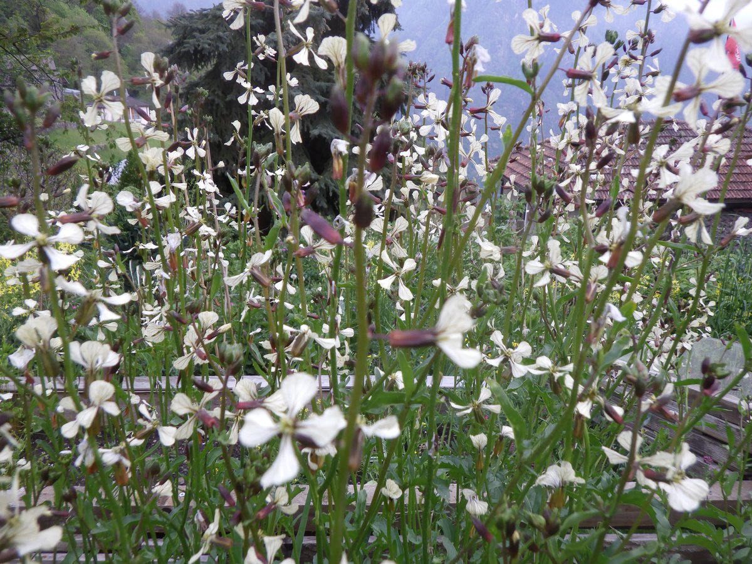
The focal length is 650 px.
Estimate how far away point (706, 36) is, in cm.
17.7
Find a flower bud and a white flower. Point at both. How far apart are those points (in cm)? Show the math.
Flower bud: pixel (339, 109), depth ≈ 16.0 cm
White flower: pixel (291, 428), depth ≈ 15.7 cm
Difference across the image ≈ 7.9 cm
Depth difference = 16.0 - 15.7 = 0.3 cm
Straight-line distance = √(difference across the image² + depth difference²) = √(7.9² + 0.3²) = 7.9 cm
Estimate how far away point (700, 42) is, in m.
0.18
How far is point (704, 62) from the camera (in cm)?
18.0
